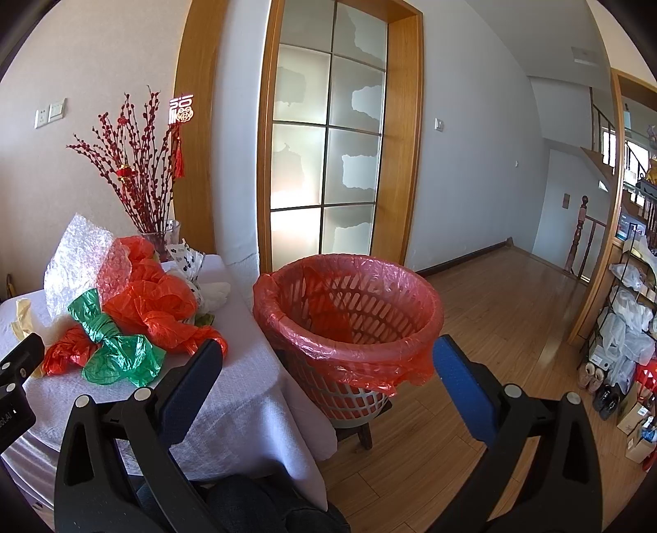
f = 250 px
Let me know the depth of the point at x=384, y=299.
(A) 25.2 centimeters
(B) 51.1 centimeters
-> (B)
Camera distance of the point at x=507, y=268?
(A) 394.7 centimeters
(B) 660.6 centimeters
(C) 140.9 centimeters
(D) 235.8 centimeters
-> (D)
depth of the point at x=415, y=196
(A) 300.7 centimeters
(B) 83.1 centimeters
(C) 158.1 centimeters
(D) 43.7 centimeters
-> (C)
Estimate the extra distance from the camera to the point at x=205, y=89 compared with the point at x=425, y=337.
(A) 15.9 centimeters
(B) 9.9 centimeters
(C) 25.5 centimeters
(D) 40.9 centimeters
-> (D)
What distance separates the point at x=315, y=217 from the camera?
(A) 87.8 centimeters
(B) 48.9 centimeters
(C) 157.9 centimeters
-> (C)
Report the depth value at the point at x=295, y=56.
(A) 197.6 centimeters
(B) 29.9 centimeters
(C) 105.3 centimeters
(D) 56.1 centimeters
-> (C)
